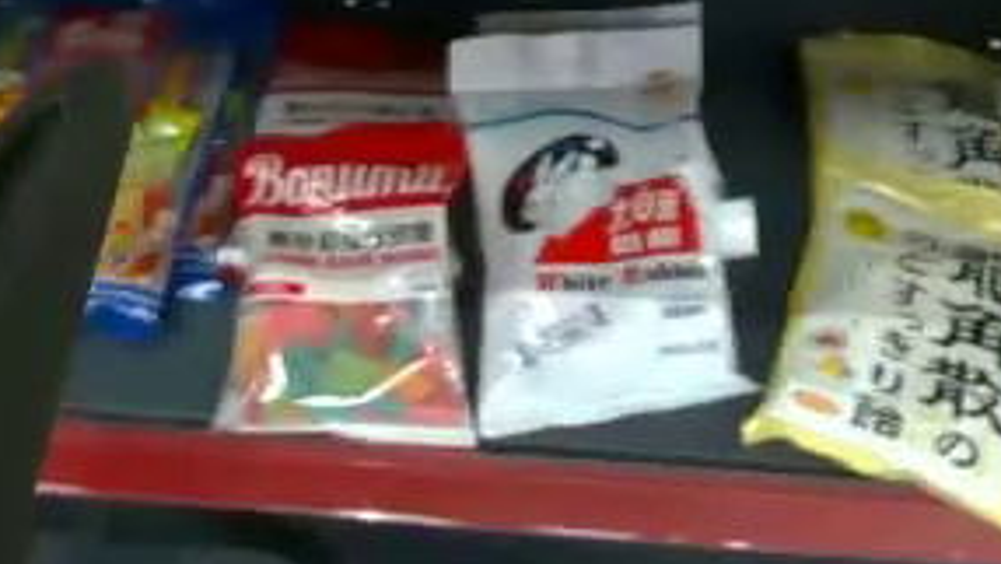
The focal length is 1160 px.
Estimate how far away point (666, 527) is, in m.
0.568
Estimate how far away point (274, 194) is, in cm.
60.3
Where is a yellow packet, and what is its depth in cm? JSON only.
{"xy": [918, 334], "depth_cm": 58.2}
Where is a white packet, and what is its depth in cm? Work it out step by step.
Pixel: (607, 331)
Edge pixels: (559, 32), (616, 413)
Size in the image = √((616 − 559)² + (413 − 32)²) = 385 px
Real size ≈ 20.8 cm
Distance from the camera = focal length × real size ÷ size in the image = 1160 × 20.8 ÷ 385 = 62.7 cm
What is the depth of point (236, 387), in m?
0.573
